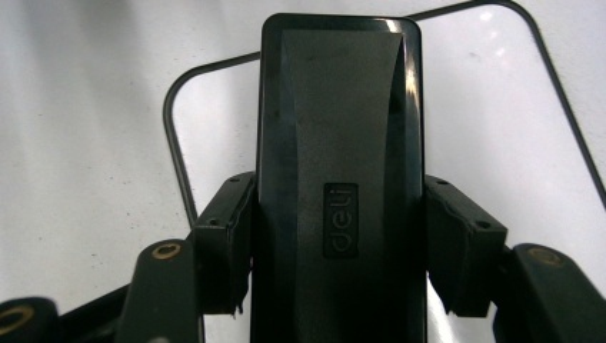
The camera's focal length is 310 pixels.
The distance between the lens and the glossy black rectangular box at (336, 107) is 0.079 m.
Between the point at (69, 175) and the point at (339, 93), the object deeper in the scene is the point at (69, 175).
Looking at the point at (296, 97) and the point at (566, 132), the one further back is the point at (566, 132).
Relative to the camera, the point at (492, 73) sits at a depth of 0.132 m.
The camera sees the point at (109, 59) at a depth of 0.124 m.
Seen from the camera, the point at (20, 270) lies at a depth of 0.112 m.
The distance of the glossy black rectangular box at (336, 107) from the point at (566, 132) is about 0.116 m.
